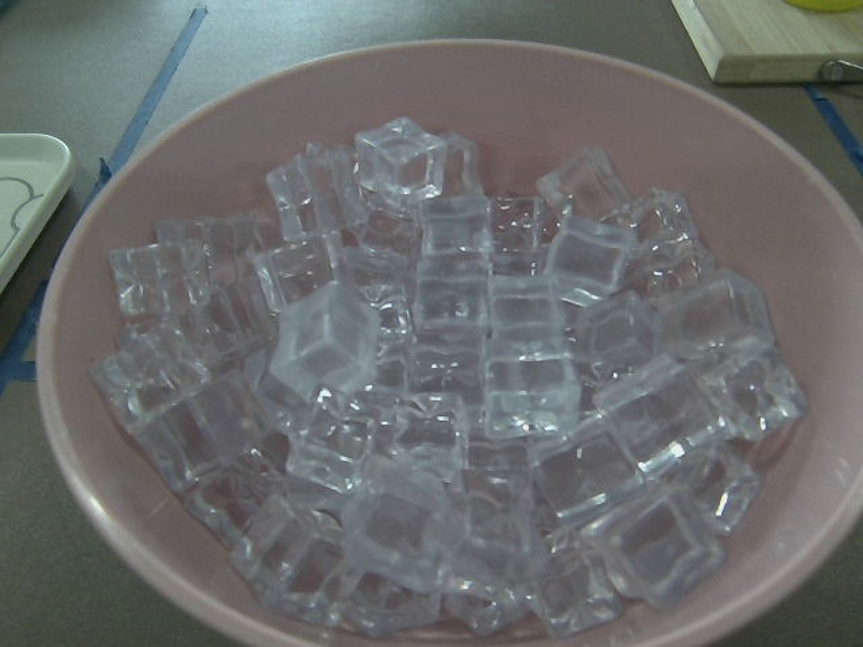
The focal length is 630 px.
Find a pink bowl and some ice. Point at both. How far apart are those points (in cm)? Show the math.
Pink bowl: pixel (534, 101), depth ≈ 22.7 cm
Ice: pixel (328, 329), depth ≈ 16.4 cm
Gap in the image plane ≈ 10.4 cm
Depth gap = 22.7 - 16.4 = 6.3 cm
Total distance = √(gap in the image plane² + depth gap²) = √(10.4² + 6.3²) = 12.2 cm
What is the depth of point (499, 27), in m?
0.429
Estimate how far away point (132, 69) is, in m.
0.407
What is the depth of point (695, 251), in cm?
19.9
